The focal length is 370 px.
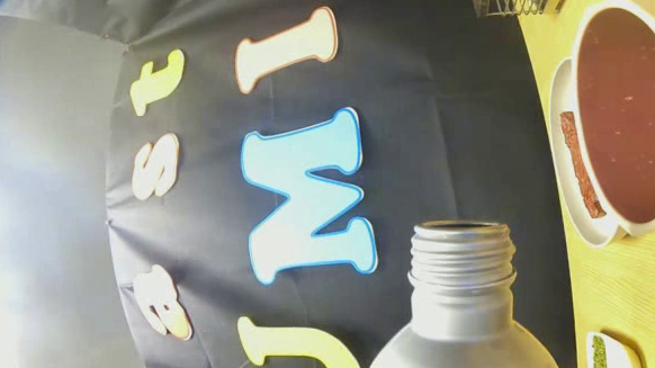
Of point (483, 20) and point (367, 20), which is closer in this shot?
point (483, 20)

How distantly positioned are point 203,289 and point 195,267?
0.061 metres

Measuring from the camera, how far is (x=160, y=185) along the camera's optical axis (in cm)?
89.8

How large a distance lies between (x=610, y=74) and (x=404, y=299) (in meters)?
0.589

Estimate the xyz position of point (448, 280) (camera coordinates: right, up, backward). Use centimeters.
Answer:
(3.0, -2.9, -8.8)

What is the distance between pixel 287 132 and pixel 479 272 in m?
0.683

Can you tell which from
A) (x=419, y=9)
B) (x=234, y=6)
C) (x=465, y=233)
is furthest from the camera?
(x=234, y=6)

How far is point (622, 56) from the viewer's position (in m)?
0.095

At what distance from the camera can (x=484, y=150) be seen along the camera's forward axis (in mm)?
583

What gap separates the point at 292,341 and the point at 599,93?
0.745 metres

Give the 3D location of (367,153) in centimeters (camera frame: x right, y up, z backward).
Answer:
(7.0, 6.3, -66.7)

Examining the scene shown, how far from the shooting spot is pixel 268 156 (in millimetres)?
754

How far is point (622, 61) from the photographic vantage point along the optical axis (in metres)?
0.096

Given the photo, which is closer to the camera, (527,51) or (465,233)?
(465,233)

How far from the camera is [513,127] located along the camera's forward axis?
566mm

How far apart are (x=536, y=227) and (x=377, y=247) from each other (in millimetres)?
281

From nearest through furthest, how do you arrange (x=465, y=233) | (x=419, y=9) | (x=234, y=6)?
1. (x=465, y=233)
2. (x=419, y=9)
3. (x=234, y=6)

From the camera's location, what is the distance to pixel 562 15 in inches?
13.64

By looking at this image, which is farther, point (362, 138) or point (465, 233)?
point (362, 138)

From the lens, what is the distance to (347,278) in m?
0.663

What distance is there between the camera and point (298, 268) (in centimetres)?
70.6

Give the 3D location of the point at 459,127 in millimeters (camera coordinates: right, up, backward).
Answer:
(222, 116, -604)

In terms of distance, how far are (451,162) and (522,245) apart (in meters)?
0.205
